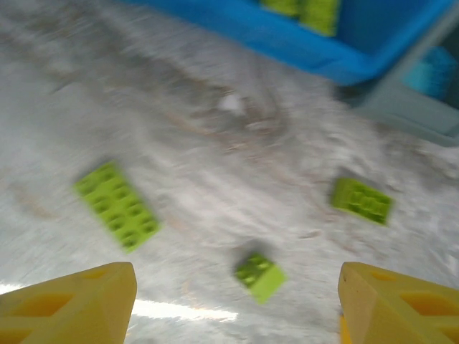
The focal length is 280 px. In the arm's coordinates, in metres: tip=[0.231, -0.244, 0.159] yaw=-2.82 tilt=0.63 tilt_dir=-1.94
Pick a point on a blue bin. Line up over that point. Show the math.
Blue bin: at (287, 39)
Where the gripper would land: (160, 220)
Gap right in the picture ≈ 0.081 m
Gap up in the picture ≈ 0.135 m
Picture right, in the arm's axes = (cos(yaw), sin(yaw)) = (cos(-2.82), sin(-2.82)) = (-0.949, -0.316)
Picture up, in the arm's axes = (-sin(yaw), cos(yaw)) = (0.316, -0.949)
Move = gap right · picture right + gap up · picture up = 0.081 · (-0.949, -0.316) + 0.135 · (0.316, -0.949) = (-0.034, -0.154) m
Goal = tip + move = (0.231, -0.244) + (-0.034, -0.154) = (0.197, -0.398) m
Distance to move = √((-0.034)² + (-0.154)²) = 0.158 m
Lined up to begin with (within 0.02 m)? 0.158 ≥ 0.02, so no
